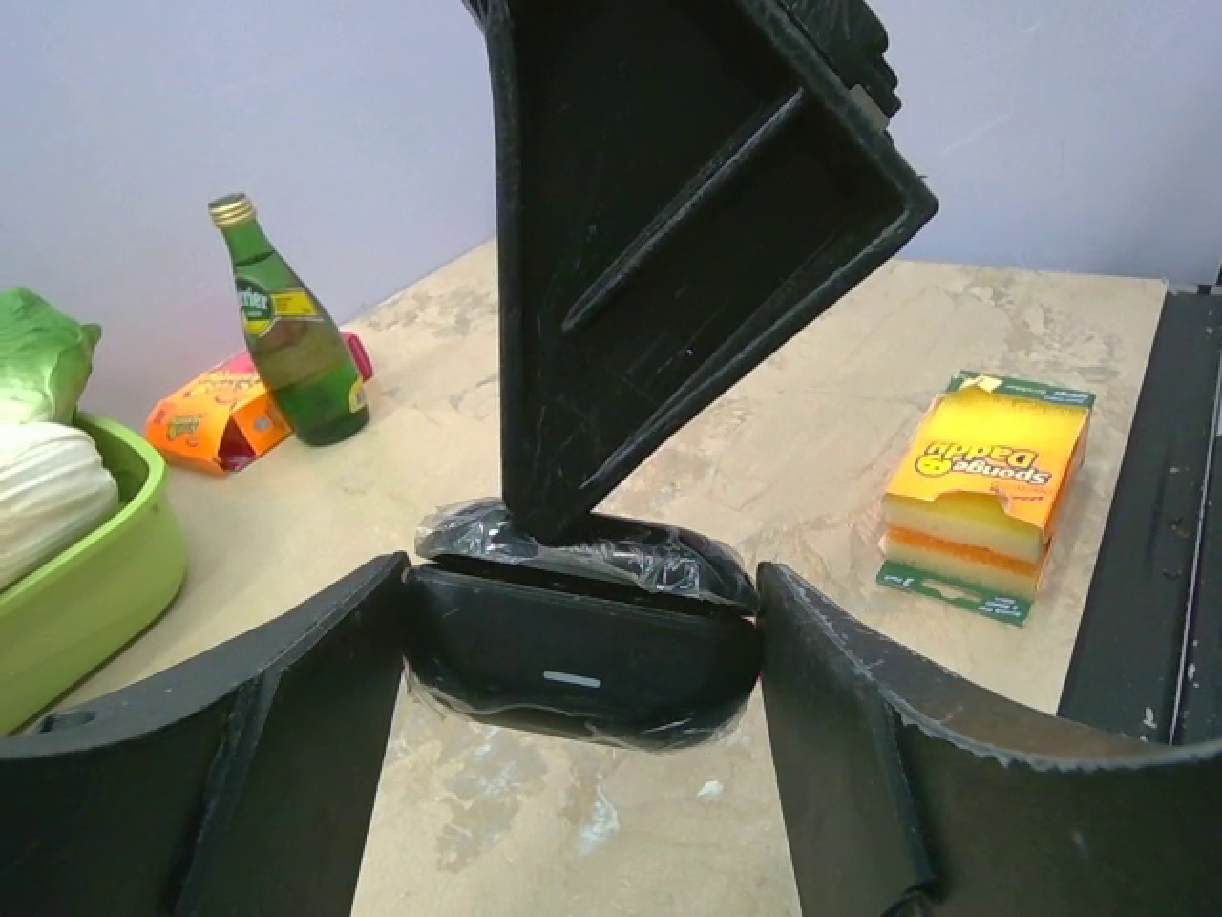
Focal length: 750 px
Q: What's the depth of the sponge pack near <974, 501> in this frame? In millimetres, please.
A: The depth is 338mm.
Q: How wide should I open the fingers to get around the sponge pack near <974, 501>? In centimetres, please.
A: About 7.2cm across.
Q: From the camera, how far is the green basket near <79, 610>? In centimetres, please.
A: Somewhere near 39.1cm.
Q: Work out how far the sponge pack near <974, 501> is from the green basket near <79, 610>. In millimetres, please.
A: Close to 456mm.
